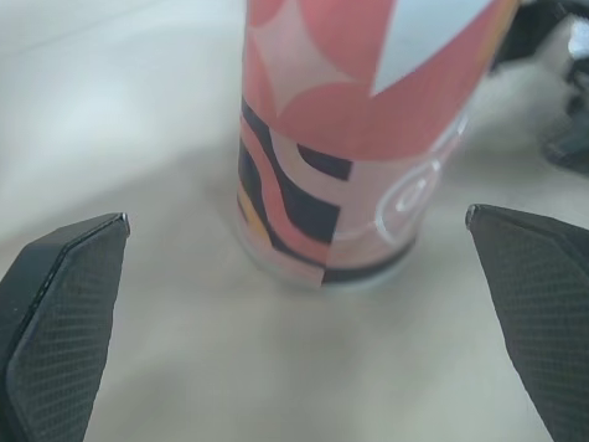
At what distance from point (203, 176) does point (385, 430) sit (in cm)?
11.5

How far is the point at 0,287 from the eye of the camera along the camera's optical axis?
0.210 feet

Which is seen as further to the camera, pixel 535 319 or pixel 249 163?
pixel 249 163

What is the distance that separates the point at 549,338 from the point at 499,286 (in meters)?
0.02

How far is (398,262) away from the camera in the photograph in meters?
0.17

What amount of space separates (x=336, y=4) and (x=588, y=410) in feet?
0.26

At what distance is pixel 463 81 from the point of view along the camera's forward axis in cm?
10.9

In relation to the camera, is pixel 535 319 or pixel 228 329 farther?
pixel 228 329

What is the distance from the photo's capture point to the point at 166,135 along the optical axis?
211 millimetres

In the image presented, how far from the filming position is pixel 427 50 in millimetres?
99

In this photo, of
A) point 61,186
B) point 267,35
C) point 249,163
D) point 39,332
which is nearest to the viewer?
point 39,332

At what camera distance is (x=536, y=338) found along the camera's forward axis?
8.3 cm

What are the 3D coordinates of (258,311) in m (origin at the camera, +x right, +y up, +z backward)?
(-0.012, -0.028, -0.155)

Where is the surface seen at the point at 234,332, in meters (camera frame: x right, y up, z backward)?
(-0.018, -0.034, -0.148)

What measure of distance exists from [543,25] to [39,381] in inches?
9.22

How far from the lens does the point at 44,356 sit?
62 mm

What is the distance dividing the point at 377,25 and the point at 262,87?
34 millimetres

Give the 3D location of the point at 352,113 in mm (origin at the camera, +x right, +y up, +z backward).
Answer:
(13, 24, -110)

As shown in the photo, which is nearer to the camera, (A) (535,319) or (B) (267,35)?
(A) (535,319)

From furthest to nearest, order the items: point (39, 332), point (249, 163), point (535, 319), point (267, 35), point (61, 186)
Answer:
point (61, 186)
point (249, 163)
point (267, 35)
point (535, 319)
point (39, 332)

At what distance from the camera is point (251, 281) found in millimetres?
164

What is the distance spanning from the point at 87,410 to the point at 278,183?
0.08 metres

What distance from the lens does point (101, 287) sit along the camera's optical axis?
83 mm
